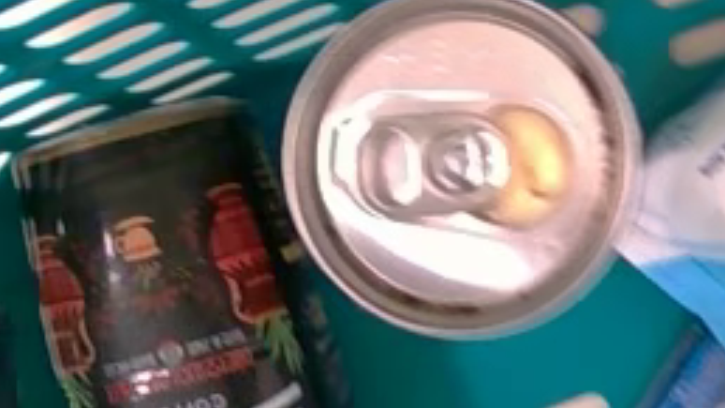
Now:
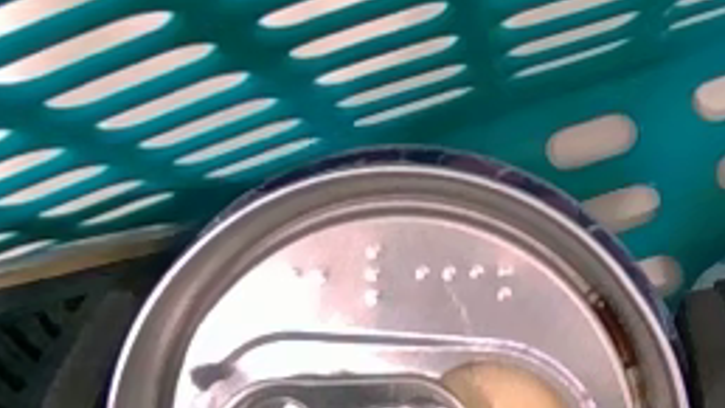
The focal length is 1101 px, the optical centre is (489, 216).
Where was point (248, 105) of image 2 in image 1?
out of view
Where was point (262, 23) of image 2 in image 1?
out of view
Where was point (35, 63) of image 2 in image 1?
out of view
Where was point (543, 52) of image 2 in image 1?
out of view
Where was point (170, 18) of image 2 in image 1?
out of view
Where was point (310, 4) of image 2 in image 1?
out of view
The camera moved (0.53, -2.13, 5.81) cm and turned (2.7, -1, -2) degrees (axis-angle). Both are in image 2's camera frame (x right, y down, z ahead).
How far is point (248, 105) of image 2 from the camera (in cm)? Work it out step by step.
Match in image 1: out of view, so can't triangulate
Depth ≈ 18.8 cm
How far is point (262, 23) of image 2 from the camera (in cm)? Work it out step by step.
Match in image 1: out of view, so can't triangulate
Depth ≈ 15.1 cm
